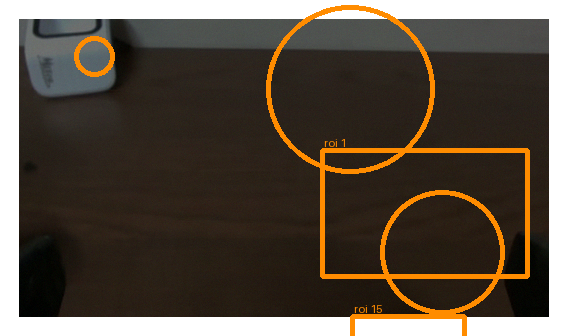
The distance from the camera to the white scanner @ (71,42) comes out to 47cm.
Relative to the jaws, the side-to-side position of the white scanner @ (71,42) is 22cm left.
